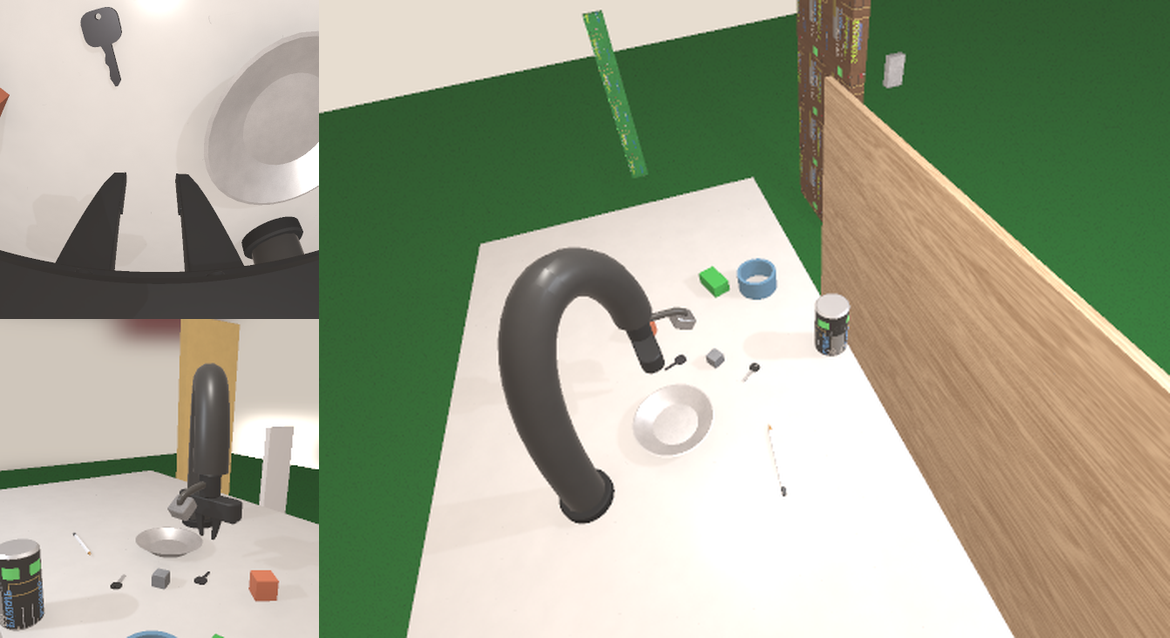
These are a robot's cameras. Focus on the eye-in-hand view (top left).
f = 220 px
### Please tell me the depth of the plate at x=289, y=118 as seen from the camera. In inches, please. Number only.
5.9

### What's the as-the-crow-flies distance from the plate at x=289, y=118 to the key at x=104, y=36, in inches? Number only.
5.7

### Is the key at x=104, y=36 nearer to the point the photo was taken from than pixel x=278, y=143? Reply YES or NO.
YES

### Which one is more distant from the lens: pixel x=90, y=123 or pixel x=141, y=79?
pixel x=90, y=123

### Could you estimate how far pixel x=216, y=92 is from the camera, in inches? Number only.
5.6

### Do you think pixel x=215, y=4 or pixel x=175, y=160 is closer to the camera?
pixel x=215, y=4

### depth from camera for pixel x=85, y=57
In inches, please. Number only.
4.9

